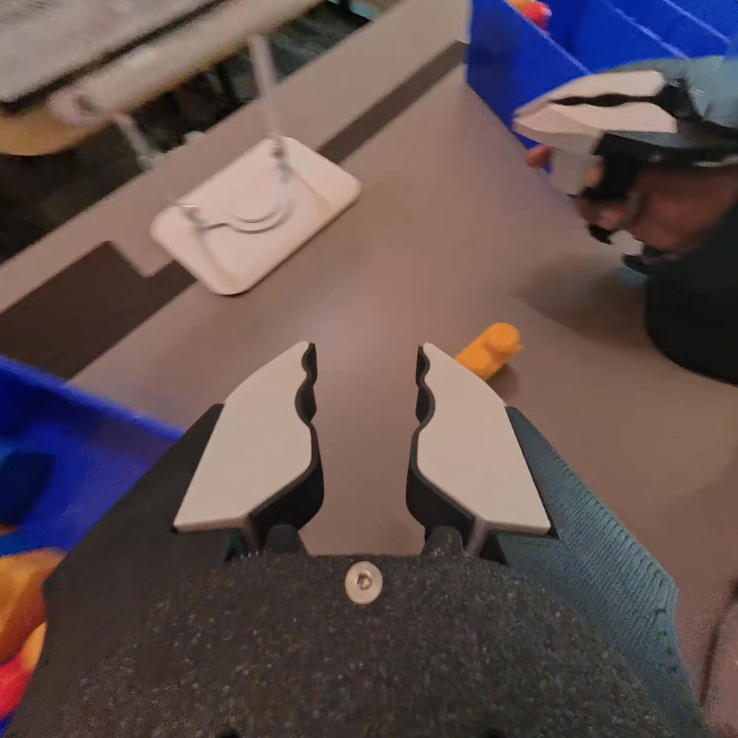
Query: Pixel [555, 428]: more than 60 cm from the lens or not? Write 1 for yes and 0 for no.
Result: 0
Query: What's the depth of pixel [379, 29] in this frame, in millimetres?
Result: 516 mm.
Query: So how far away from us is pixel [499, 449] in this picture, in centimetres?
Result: 7.8 cm.
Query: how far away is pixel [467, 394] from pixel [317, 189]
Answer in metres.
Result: 0.389 m.
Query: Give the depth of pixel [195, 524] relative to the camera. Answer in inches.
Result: 2.4 in.
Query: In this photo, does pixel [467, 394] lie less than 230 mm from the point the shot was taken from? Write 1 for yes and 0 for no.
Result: 1
